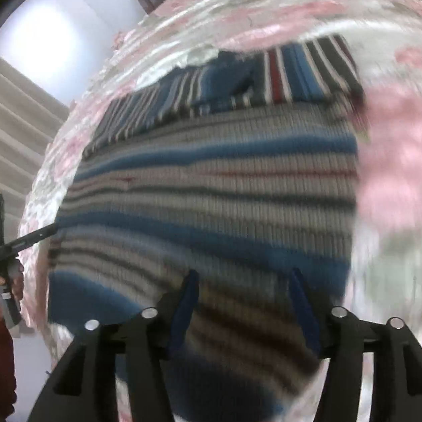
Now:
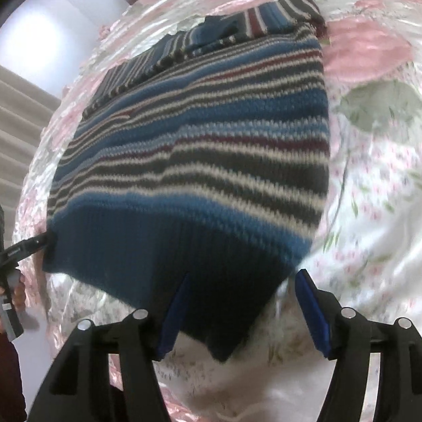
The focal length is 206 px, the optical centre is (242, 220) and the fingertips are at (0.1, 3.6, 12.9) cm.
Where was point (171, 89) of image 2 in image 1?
[173, 163]
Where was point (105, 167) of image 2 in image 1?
[104, 252]
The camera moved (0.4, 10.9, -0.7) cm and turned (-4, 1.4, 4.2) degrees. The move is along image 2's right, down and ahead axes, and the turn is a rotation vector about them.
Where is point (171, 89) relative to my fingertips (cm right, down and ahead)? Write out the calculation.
Match in image 1: (173, 163)
Lens distortion: too large to triangulate
Depth ≈ 23.3 cm
Right of the camera ≈ -10.0 cm
Down from the camera ≈ -18.3 cm
Offset = (right, down, depth) - fingertips = (-10.0, -18.3, 23.3) - (0.1, 3.6, 12.9) = (-10.1, -21.9, 10.4) cm
Is that point where the fingertips would close? no
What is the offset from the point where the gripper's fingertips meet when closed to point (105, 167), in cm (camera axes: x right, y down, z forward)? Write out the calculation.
Match in image 1: (104, 252)
Lens distortion: too large to triangulate
Depth ≈ 22.7 cm
Right of the camera ≈ -18.6 cm
Down from the camera ≈ -7.1 cm
Offset = (right, down, depth) - fingertips = (-18.6, -7.1, 22.7) - (0.1, 3.6, 12.9) = (-18.7, -10.7, 9.8) cm
Is that point where the fingertips would close? no
